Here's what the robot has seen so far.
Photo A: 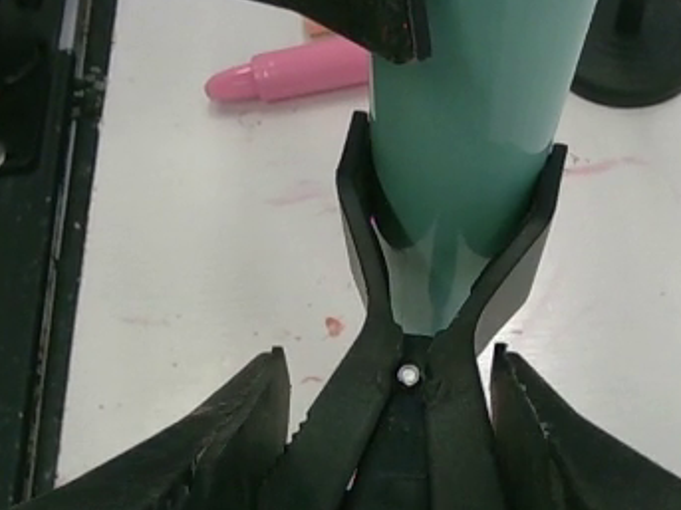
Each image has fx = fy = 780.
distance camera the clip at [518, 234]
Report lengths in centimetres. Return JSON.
{"estimate_cm": 13.9}
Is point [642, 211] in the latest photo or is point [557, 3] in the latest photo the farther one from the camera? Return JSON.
{"estimate": "point [642, 211] in the latest photo"}
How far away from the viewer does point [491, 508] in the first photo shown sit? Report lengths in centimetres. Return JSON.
{"estimate_cm": 11.4}
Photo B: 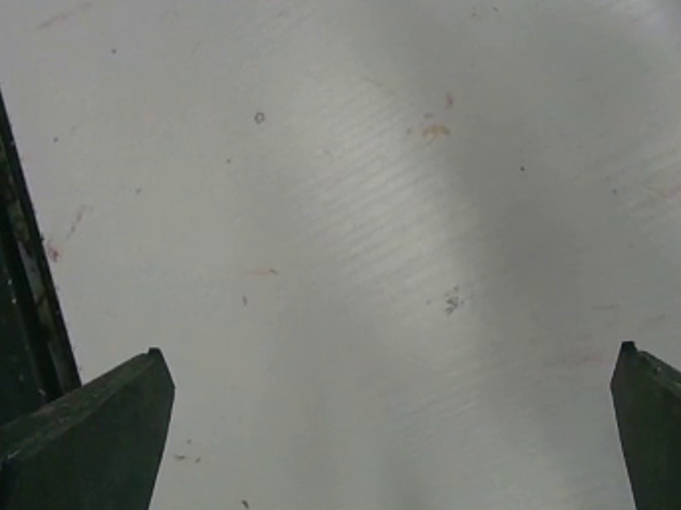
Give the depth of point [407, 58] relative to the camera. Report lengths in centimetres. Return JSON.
{"estimate_cm": 28.2}
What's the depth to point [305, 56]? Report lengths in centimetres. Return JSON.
{"estimate_cm": 30.1}
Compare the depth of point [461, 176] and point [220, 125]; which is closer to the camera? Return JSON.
{"estimate": "point [461, 176]"}
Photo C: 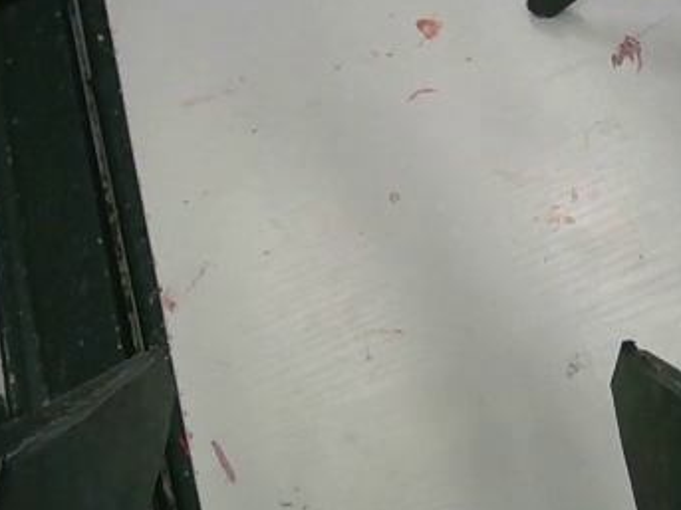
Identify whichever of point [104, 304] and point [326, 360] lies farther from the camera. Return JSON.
{"estimate": "point [104, 304]"}
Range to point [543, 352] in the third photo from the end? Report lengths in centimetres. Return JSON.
{"estimate_cm": 43.5}
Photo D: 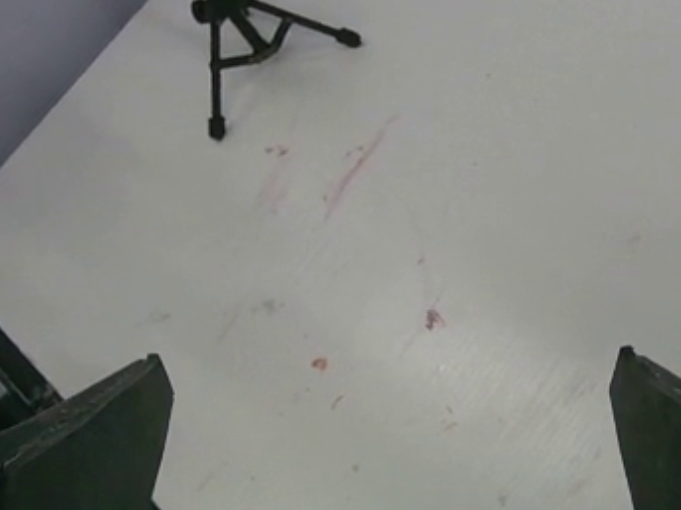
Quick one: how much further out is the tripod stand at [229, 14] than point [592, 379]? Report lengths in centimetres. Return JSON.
{"estimate_cm": 22.2}
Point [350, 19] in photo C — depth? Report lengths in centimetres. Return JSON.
{"estimate_cm": 38.1}
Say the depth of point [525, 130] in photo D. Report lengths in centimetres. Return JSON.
{"estimate_cm": 59.8}
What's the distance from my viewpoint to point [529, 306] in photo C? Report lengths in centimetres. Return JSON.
{"estimate_cm": 30.2}
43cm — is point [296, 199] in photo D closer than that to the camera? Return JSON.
{"estimate": false}
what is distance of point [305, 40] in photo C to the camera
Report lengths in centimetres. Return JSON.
{"estimate_cm": 38.6}
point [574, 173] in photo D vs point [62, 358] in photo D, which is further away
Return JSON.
{"estimate": "point [62, 358] in photo D"}
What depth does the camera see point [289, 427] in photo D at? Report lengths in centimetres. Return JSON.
{"estimate_cm": 57.7}
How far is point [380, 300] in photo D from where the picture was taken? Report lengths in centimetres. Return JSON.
{"estimate_cm": 59.0}
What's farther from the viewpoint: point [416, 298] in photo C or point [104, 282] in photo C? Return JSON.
{"estimate": "point [104, 282] in photo C"}
